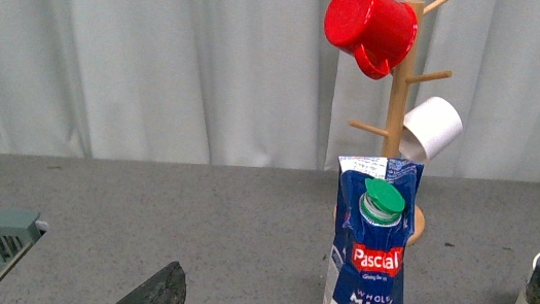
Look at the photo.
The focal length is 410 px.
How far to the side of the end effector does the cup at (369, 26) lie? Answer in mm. Right by 41 millimetres.
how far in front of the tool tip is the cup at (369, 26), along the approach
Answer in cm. About 33.7 centimetres.
